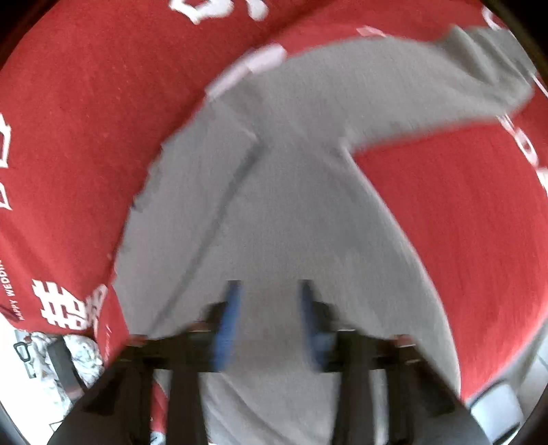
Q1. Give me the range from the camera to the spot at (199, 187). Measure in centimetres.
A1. 22.6 cm.

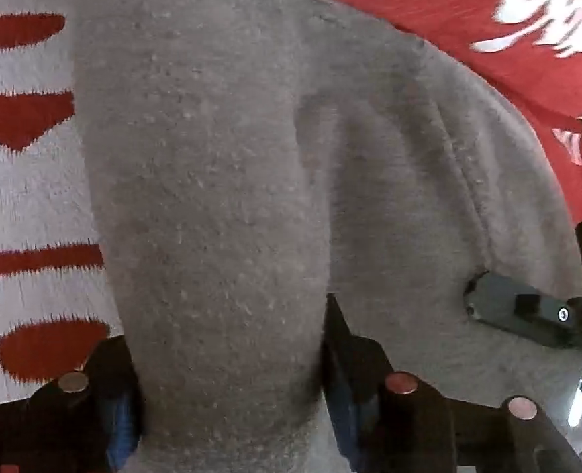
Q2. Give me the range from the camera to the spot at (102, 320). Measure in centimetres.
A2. 15.4 cm.

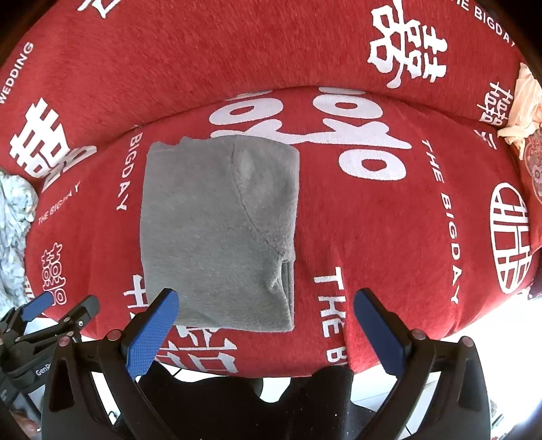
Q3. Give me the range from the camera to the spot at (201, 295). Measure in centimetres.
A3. 25.0 cm.

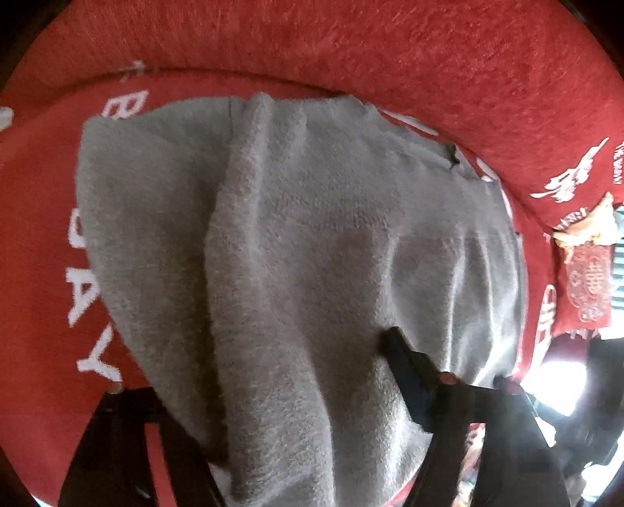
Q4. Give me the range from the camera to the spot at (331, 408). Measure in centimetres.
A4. 10.7 cm.

